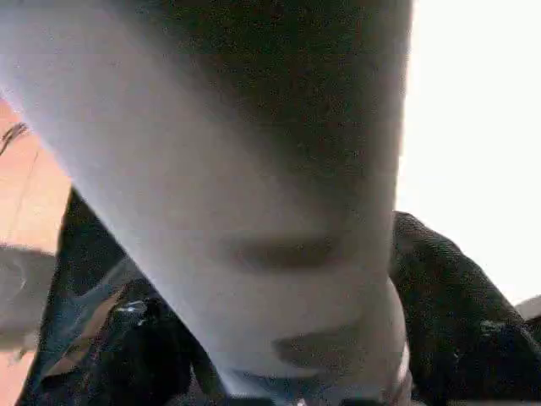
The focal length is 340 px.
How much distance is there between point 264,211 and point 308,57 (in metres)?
0.02

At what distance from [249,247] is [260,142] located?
19 mm

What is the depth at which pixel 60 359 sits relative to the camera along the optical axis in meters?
0.13

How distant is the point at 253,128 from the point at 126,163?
2.0cm

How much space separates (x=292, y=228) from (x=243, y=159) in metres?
0.01

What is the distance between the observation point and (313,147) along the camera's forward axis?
0.05 metres

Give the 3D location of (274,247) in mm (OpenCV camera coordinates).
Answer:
(1, 7, 55)

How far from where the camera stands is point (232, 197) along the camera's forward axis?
0.161ft

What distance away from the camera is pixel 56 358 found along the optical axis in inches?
5.21

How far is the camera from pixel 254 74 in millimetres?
39

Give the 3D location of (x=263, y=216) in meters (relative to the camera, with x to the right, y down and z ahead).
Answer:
(-0.001, 0.002, 0.051)

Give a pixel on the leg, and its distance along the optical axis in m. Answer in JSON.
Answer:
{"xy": [253, 170], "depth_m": 0.047}

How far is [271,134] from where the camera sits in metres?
0.04

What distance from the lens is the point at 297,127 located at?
0.04m

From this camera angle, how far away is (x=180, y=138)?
0.04 m
